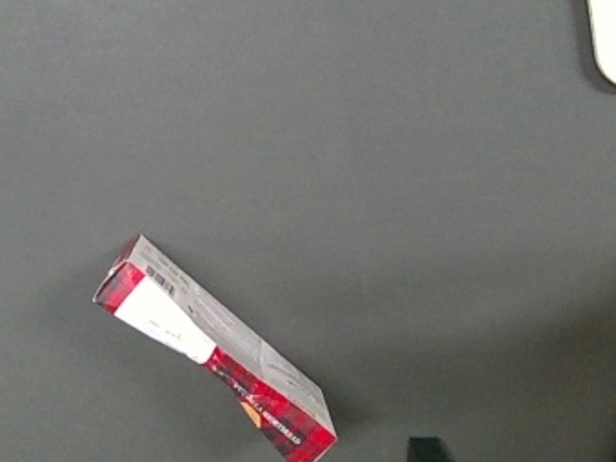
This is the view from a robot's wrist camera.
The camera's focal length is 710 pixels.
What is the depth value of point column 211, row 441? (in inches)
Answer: Approximately 25.1 in
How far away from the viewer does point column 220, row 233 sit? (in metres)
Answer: Approximately 0.599 m
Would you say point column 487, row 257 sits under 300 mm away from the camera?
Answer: No
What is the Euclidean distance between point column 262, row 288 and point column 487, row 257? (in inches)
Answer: Approximately 7.8 in
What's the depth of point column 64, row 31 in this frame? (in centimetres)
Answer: Approximately 55.1 cm
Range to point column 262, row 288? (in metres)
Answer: Approximately 0.613 m
